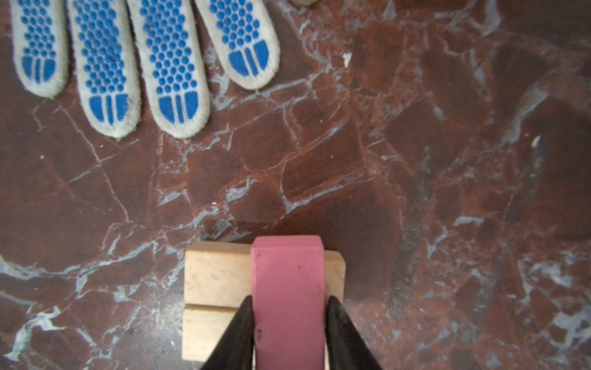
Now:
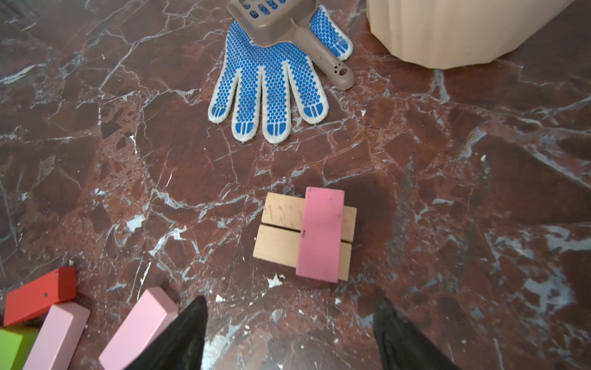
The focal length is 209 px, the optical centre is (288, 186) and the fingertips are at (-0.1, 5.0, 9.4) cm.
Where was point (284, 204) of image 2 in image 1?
[221, 270]
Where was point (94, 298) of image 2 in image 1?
out of view
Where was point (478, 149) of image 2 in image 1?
[531, 125]
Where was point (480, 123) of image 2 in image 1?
[542, 75]
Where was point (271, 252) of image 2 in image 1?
[211, 350]
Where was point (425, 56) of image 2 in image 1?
out of view
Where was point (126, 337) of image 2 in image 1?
out of view
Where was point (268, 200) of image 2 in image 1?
[190, 266]
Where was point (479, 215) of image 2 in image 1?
[515, 235]
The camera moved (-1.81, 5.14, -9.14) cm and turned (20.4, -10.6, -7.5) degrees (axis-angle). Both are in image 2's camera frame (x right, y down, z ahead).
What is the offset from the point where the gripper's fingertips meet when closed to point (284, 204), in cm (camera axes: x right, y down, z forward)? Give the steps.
Match in image 1: (221, 270)
Lens distortion: small
Corrected for the turn = (221, 270) rotated by (-20.4, 10.6, 7.5) degrees = (234, 358)
Parallax in y = 358 - 204 = 154 px
Pixels from centre = 358 - 186 = 172 px
Depth = (focal length × move down - pixels from centre × move ahead) / parallax = (209 × 5.14 - 172 × (-9.14)) / 154 = (1074.26 - (-1572.08)) / 154 = 2646.34 / 154 = 17.2 cm
Right of the camera = (x - centre x) × depth / focal length = (284 - 288) × 17.2 / 209 = -0.3 cm
Down from the camera = (y - centre y) × depth / focal length = (204 - 186) × 17.2 / 209 = 1.5 cm
From the fingertips = (right, down, depth) - fingertips = (-0.3, 1.5, 17.2) - (-0.1, 5.0, 9.4) = (-0.2, -3.5, 7.8) cm
If I closed now, would that point be between the fingertips? no
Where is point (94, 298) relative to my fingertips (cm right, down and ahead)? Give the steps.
Match in image 1: out of view, so can't triangulate
Estimated depth ≈ 20.0 cm
Right of the camera ≈ -18.6 cm
Down from the camera ≈ 10.0 cm
From the fingertips = (right, down, depth) - fingertips = (-18.6, 10.0, 20.0) - (-0.1, 5.0, 9.4) = (-18.5, 5.0, 10.6) cm
If I closed now, would that point be between the fingertips? no
